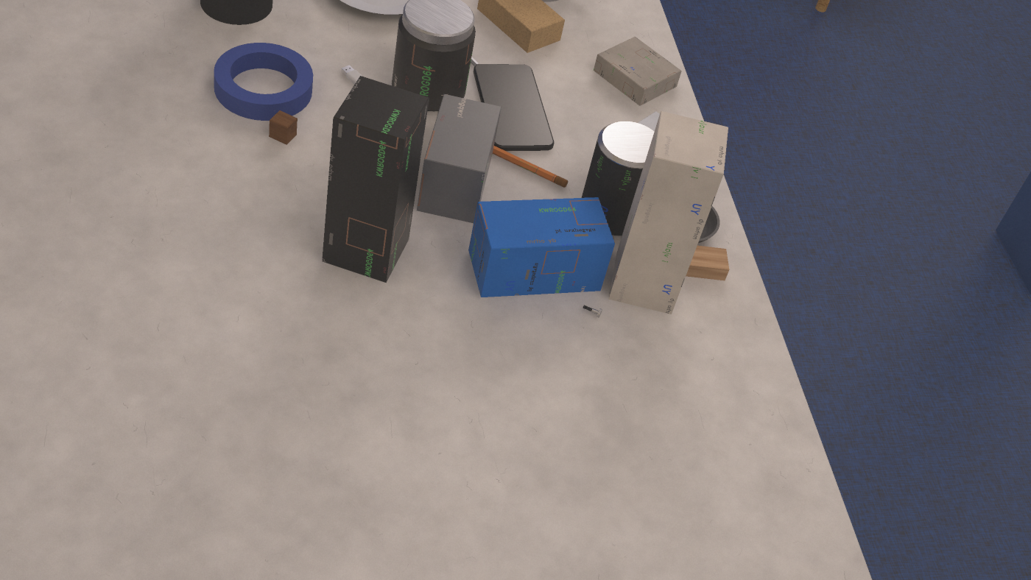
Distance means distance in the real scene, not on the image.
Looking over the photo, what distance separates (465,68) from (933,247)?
1.632 meters

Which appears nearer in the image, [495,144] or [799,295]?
[495,144]

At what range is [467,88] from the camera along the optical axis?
1599mm

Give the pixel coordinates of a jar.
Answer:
(434, 49)

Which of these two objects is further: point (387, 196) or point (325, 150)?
point (325, 150)

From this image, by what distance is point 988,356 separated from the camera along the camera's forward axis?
264.6 cm

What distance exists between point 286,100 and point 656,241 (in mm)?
464

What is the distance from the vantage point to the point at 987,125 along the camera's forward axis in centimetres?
317.8

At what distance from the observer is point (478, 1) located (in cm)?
172.5

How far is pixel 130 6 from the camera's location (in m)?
1.602

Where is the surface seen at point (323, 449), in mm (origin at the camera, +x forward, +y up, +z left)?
(1212, -146, 176)

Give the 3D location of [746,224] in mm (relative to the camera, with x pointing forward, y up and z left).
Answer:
(2797, 138, -488)

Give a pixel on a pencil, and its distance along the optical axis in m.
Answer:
(529, 166), 1.510 m

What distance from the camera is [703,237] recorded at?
1.473 metres

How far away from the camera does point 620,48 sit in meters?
1.660

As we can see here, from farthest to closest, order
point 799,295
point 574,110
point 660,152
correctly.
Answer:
point 799,295
point 574,110
point 660,152

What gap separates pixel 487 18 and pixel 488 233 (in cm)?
47.2

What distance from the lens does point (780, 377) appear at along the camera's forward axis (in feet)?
4.470

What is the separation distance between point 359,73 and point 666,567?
2.342 feet
